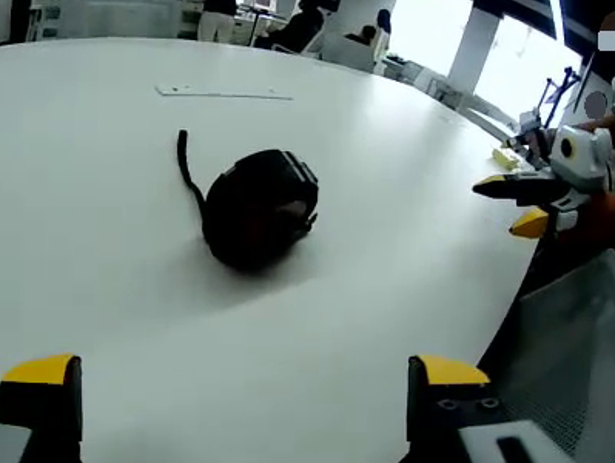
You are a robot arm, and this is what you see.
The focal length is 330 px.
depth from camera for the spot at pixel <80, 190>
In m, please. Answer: about 0.246 meters
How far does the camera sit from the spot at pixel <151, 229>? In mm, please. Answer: about 248 millimeters
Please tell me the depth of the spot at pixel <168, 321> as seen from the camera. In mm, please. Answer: about 193 millimeters
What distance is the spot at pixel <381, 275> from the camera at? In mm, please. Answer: about 307 millimeters
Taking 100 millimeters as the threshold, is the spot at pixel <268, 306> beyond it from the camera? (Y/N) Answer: Y
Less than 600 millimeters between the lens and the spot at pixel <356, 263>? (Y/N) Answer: Y
